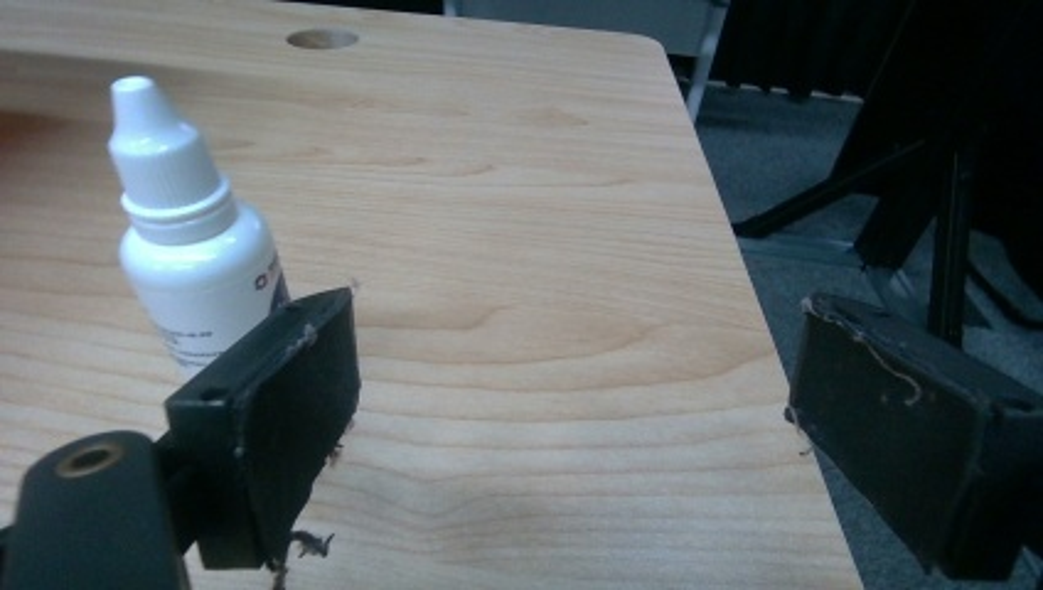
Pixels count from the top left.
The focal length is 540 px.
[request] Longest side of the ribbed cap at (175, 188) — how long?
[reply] Approximately 0.027 m.
